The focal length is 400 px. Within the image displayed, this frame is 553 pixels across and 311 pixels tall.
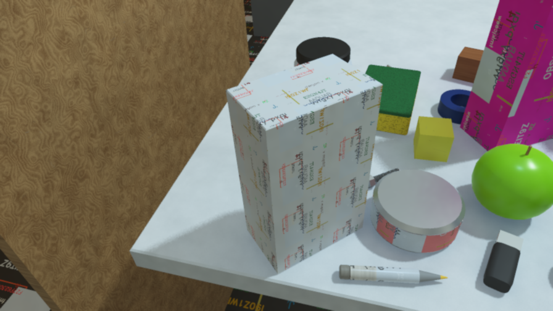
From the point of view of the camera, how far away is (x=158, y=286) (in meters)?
0.79

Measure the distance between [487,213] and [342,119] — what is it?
0.22m

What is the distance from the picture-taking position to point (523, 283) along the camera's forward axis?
0.34 m

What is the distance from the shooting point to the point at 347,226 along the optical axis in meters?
0.38

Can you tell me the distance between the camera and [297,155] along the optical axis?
0.28 metres

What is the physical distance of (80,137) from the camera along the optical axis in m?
0.52

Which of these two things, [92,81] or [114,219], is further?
[114,219]

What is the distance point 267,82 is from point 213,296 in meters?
0.94

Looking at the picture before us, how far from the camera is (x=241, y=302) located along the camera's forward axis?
48.90 inches

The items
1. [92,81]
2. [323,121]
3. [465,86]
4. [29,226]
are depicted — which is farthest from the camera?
[465,86]

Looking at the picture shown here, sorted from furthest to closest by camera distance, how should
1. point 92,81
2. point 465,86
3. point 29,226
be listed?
point 465,86, point 92,81, point 29,226

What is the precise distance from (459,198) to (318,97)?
191mm

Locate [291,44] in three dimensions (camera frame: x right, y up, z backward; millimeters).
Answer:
(28, 205, -726)

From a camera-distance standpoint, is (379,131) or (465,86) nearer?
(379,131)

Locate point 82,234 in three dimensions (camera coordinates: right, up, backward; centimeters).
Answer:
(-27.0, -11.0, -55.1)

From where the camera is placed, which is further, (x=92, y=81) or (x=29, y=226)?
(x=92, y=81)

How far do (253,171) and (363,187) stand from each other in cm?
10.7

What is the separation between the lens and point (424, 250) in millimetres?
364

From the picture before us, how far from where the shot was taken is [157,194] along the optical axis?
73.5cm

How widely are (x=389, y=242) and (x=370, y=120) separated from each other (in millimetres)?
134

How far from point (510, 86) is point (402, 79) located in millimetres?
149

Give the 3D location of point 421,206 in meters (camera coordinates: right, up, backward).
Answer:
(0.136, -0.048, -0.370)

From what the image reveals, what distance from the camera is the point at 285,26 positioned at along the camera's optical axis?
78.7 centimetres
